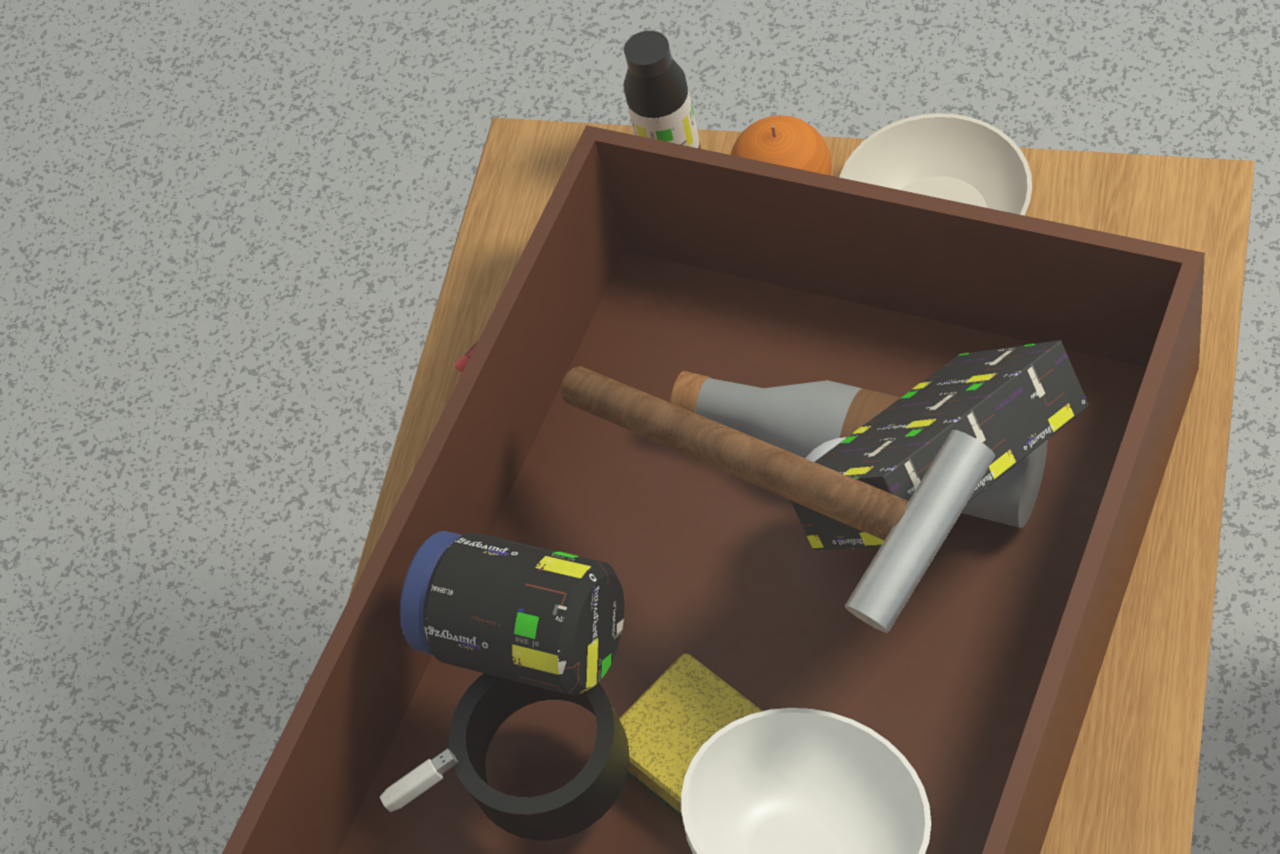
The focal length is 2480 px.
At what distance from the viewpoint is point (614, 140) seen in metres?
1.578

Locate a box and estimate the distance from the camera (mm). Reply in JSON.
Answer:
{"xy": [961, 400], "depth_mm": 1394}

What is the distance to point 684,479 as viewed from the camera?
61.78 inches

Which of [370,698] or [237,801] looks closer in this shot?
[370,698]

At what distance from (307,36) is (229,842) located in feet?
5.238

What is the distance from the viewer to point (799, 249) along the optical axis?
1.597 m

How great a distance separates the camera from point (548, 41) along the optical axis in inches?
107.41

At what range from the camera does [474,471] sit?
152.2 cm

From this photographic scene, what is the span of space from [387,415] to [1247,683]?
87.7 cm

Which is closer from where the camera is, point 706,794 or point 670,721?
point 706,794

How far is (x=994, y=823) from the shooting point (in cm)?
128.3

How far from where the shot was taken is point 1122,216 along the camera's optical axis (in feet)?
5.353

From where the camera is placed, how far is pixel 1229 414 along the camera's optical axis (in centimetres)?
153.7

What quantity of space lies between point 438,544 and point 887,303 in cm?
37.7

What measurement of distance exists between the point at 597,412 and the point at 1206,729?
2.920ft

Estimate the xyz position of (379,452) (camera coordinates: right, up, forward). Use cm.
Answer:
(-25.9, -2.5, 246.0)

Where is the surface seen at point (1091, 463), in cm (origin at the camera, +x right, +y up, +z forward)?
(27.8, -2.3, 152.9)

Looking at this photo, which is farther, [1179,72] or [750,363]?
[1179,72]
